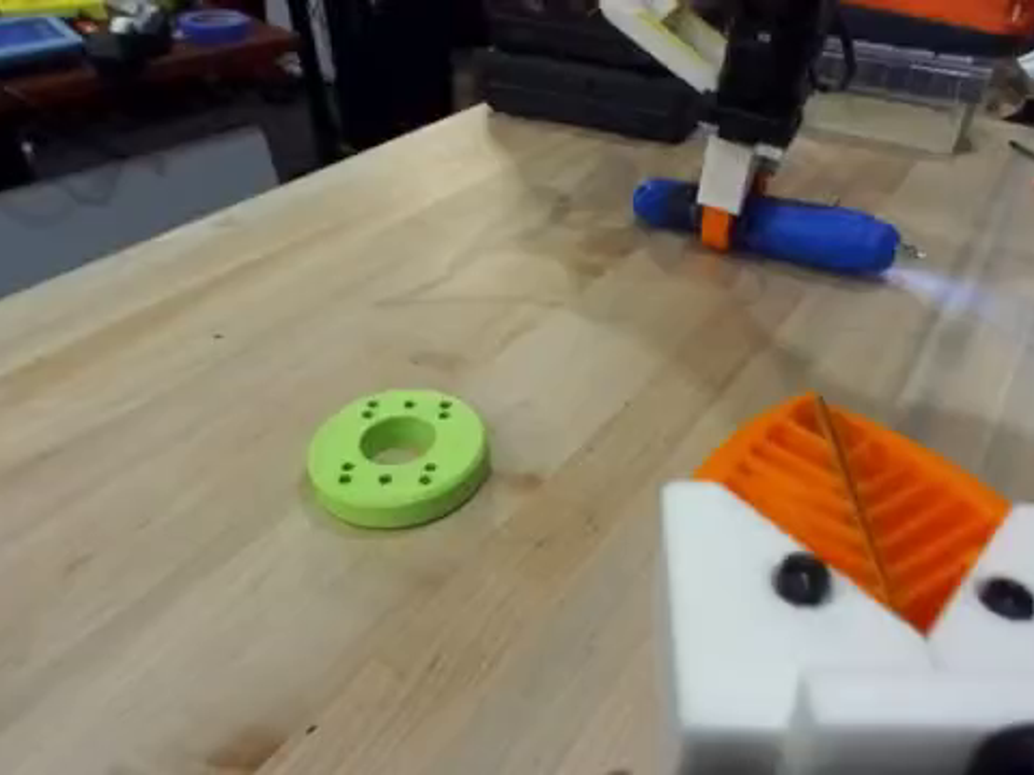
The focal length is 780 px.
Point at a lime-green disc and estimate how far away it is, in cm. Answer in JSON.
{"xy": [397, 451], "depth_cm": 41.7}
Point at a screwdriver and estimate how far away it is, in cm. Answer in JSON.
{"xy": [828, 237], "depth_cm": 57.5}
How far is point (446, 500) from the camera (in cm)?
38.1
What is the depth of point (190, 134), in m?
1.460
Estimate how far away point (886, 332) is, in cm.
53.1
